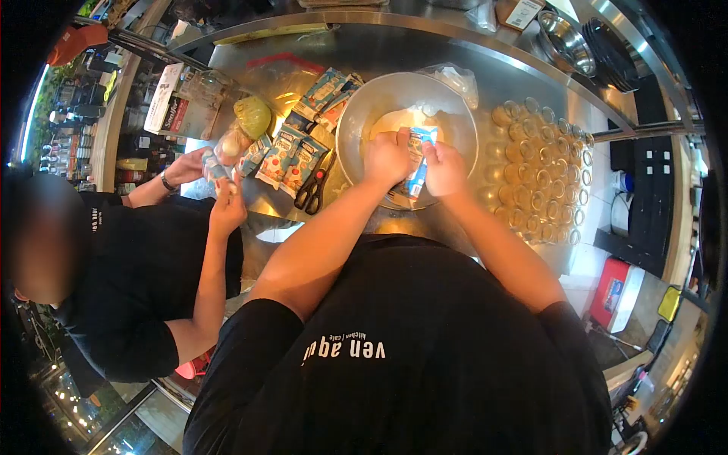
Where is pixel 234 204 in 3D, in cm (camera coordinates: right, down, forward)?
(-26.9, -5.5, 43.9)

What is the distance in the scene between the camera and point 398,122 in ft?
1.849

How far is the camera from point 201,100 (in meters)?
0.530

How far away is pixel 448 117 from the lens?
51.3 cm

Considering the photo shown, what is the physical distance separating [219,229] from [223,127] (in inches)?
18.99

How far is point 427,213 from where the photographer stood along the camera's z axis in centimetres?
62.2

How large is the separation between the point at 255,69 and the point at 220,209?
544mm

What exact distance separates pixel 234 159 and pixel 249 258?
1.039ft

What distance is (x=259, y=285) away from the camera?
318 mm

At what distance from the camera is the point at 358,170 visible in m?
0.547

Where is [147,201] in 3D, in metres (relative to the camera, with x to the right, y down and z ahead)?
(-0.629, -0.086, 0.465)

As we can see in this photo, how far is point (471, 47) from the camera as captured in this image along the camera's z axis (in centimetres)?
49.7

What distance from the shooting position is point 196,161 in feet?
1.502

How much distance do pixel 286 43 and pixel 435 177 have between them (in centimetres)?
68.2

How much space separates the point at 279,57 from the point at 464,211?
74.0cm

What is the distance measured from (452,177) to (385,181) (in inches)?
4.59

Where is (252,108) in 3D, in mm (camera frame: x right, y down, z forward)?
(-321, -358, 562)

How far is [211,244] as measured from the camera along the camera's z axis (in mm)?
428
